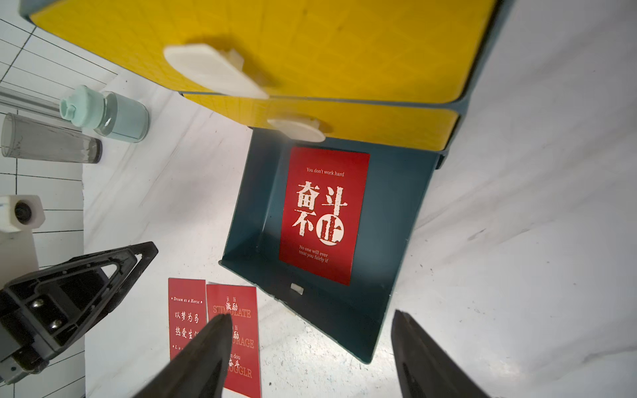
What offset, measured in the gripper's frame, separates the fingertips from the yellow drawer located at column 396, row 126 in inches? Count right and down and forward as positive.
1.8, -2.6, 2.6
